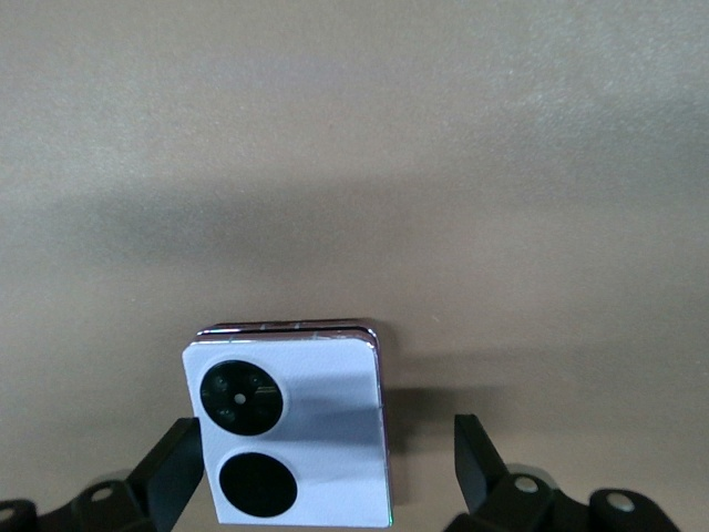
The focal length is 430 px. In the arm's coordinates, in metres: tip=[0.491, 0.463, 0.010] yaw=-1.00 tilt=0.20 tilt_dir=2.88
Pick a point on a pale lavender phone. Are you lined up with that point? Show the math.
Pale lavender phone: pixel (290, 426)
Spot straight below the gripper: (328, 423)
Offset right in the picture ~ -0.013 m
Offset up in the picture ~ 0.001 m
Picture right, in the arm's axes = (cos(yaw), sin(yaw)) = (cos(-1.00), sin(-1.00)) = (0.540, -0.841)
Picture up, in the arm's axes = (-sin(yaw), cos(yaw)) = (0.841, 0.540)
Move = offset right * picture right + offset up * picture up = -0.013 * (0.540, -0.841) + 0.001 * (0.841, 0.540) = (-0.006, 0.011) m
Goal = tip + move = (0.491, 0.463) + (-0.006, 0.011) = (0.485, 0.474) m
Length of the move = sqrt((-0.006)**2 + 0.011**2) = 0.013 m
Lined up (within 0.02 m)? 0.013 < 0.02, so yes
